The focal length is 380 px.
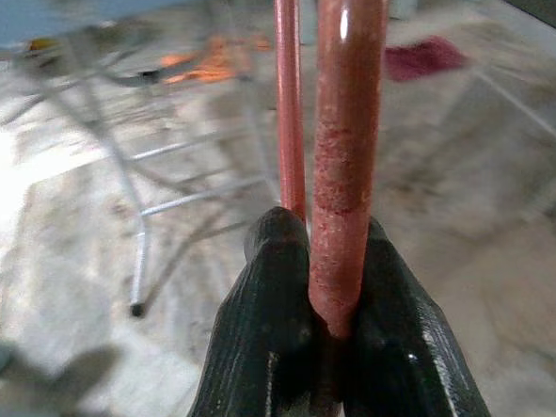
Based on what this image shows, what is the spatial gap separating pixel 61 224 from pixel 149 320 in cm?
45.7

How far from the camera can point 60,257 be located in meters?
1.051

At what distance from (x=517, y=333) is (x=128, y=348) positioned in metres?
0.856

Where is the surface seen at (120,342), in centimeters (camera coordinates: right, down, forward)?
(-36.3, 30.9, 87.8)

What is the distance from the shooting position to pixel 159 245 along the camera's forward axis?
3.368 feet

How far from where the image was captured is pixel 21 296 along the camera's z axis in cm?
99.3

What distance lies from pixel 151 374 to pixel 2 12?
2.383 feet

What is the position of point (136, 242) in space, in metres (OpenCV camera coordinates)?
(-0.386, 0.093, 1.043)

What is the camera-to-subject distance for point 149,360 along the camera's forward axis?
844 millimetres

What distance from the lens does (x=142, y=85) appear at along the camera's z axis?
2.779ft

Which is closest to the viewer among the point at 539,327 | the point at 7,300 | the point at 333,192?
the point at 333,192

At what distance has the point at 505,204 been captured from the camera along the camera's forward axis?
0.954 meters

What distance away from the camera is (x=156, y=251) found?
3.331ft

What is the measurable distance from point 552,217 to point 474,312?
1.095 feet

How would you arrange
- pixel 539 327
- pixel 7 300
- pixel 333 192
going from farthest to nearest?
pixel 7 300 > pixel 539 327 > pixel 333 192

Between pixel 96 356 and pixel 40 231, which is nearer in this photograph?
pixel 96 356

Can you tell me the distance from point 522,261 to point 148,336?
0.883 metres

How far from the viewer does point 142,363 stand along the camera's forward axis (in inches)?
33.17

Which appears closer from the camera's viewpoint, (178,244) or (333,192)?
(333,192)

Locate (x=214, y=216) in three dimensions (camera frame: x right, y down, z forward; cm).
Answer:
(-17.8, 2.1, 106.1)

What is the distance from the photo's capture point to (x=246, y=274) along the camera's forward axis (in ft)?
0.216

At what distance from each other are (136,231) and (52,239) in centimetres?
25.6

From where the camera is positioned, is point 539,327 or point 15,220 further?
point 15,220
